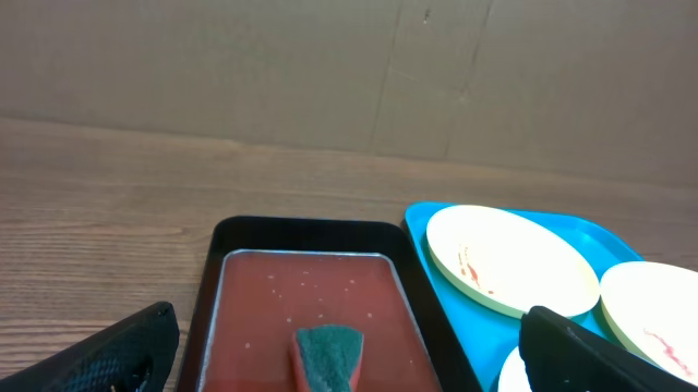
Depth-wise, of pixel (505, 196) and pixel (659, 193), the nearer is pixel (505, 196).
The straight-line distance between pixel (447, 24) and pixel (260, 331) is 20 inches.
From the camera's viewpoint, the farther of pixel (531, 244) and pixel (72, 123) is pixel (72, 123).
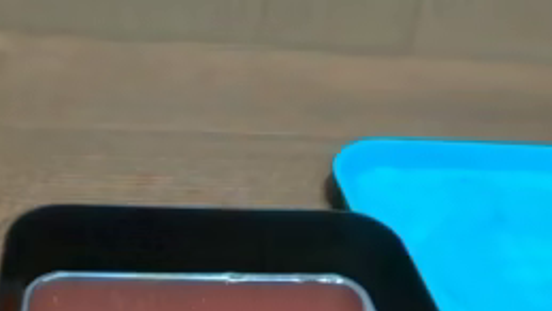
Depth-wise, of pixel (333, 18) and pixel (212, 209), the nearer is pixel (212, 209).
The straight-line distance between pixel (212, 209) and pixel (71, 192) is 4 inches.
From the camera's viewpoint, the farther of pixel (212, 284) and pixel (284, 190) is pixel (284, 190).
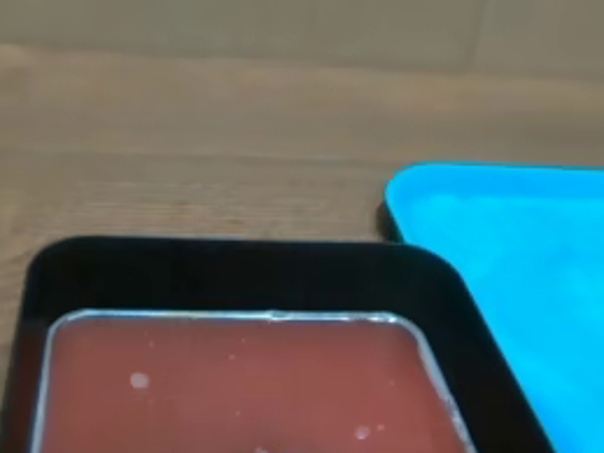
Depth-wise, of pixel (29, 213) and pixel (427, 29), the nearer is pixel (29, 213).
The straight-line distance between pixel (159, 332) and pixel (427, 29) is 16 inches.
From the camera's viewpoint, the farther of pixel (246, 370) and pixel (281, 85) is pixel (281, 85).
